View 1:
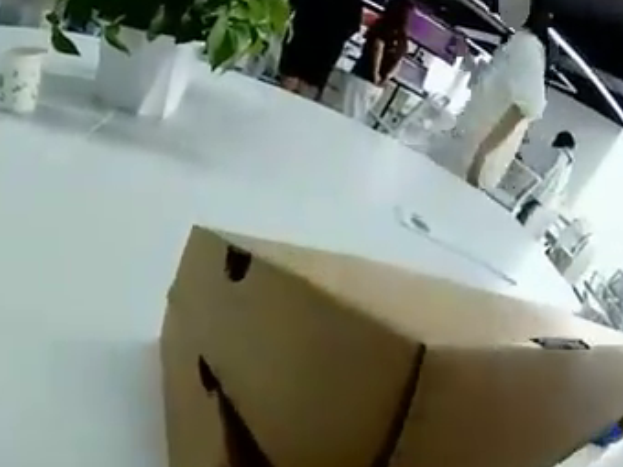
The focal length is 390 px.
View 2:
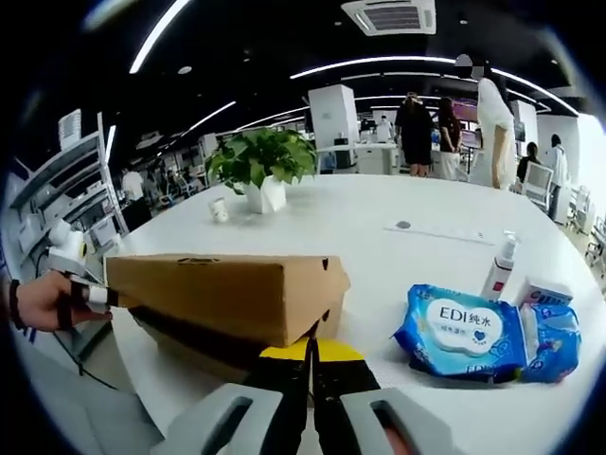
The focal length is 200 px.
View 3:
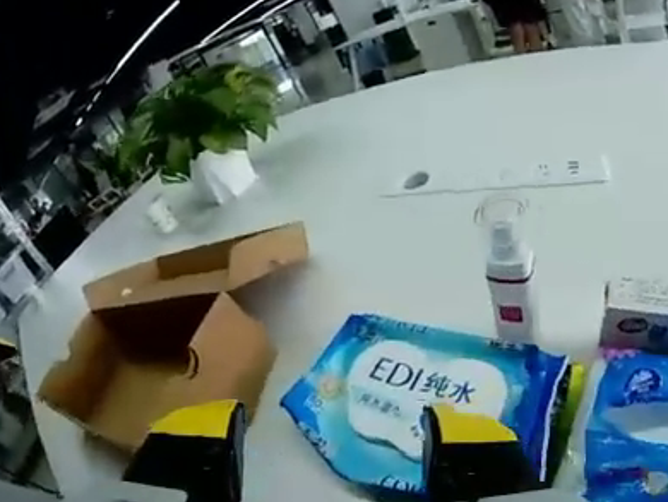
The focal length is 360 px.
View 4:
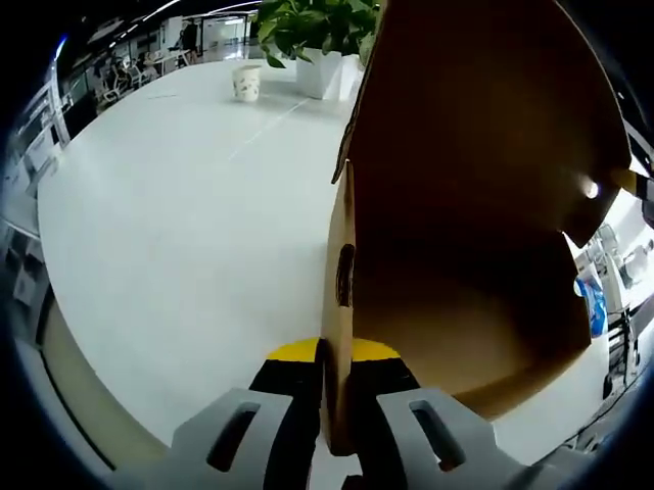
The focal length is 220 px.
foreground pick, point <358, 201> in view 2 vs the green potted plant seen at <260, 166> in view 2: The green potted plant seen at <260, 166> in view 2
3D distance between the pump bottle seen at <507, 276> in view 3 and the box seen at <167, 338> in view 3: 37.3 centimeters
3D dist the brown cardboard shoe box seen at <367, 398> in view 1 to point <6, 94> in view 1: 53.4 centimeters
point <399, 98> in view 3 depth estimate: 83.1 centimeters
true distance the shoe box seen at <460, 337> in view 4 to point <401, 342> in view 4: 6.3 centimeters
